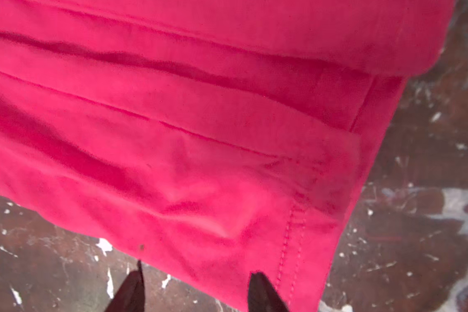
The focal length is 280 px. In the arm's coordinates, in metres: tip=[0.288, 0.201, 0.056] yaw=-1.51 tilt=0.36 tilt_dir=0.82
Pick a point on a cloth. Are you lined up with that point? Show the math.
Cloth: at (143, 49)
Where the gripper would land: (212, 217)
Offset right in the picture ~ -0.034 m
Offset up in the picture ~ 0.074 m
Picture right, in the arm's axes = (cos(yaw), sin(yaw)) = (cos(-1.51), sin(-1.51)) = (0.061, -0.998)
Picture up, in the arm's axes = (-sin(yaw), cos(yaw)) = (0.998, 0.061)
Move = offset right * picture right + offset up * picture up = -0.034 * (0.061, -0.998) + 0.074 * (0.998, 0.061) = (0.072, 0.038) m
Goal = tip + move = (0.288, 0.201) + (0.072, 0.038) = (0.360, 0.239) m
Distance to move = sqrt(0.072**2 + 0.038**2) = 0.081 m
Lined up (within 0.02 m)? 0.081 >= 0.02, so no
